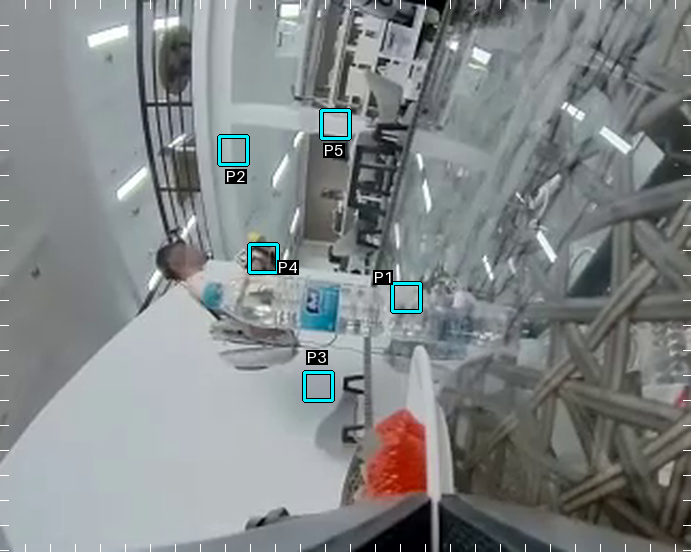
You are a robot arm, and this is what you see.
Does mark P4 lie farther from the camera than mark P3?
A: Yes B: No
B
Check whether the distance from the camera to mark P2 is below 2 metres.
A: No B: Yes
A
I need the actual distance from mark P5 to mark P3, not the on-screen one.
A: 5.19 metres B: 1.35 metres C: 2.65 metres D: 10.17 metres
C
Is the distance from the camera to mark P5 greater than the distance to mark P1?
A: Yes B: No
A
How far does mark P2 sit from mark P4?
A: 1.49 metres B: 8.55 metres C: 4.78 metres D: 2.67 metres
D
